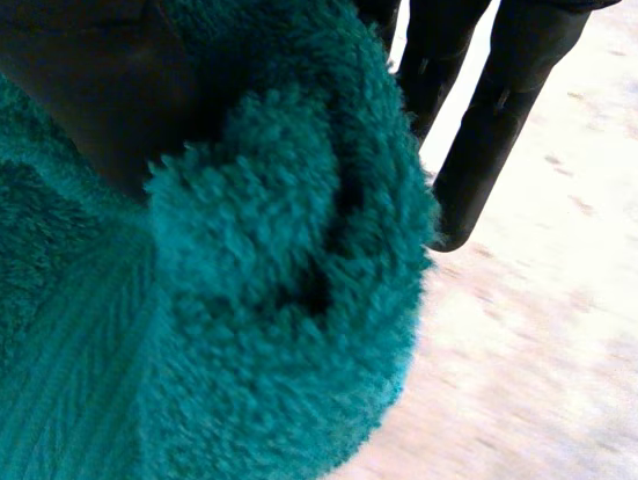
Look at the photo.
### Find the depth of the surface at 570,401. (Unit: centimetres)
approx. 53.1 centimetres

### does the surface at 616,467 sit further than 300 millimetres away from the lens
yes

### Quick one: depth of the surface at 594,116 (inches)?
approx. 27.0 inches

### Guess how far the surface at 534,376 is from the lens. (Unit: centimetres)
approx. 53.3 centimetres

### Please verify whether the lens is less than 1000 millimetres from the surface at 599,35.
yes

